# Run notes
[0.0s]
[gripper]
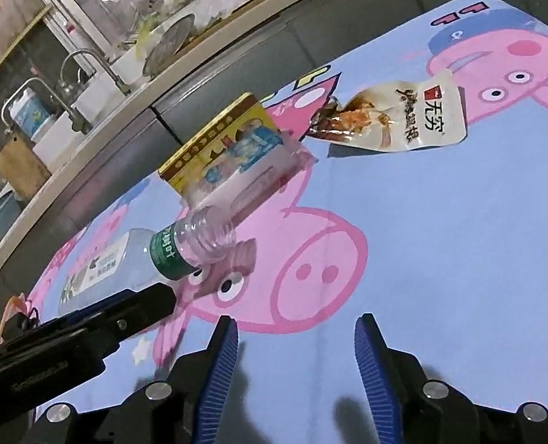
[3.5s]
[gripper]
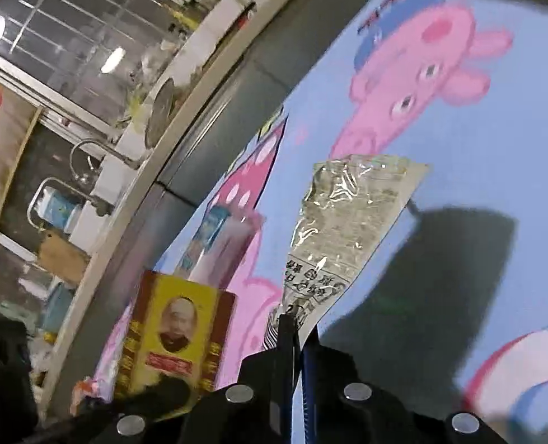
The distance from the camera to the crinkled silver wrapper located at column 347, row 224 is 5.1 inches.
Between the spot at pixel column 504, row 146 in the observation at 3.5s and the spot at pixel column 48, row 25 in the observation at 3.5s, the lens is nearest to the spot at pixel column 504, row 146 in the observation at 3.5s.
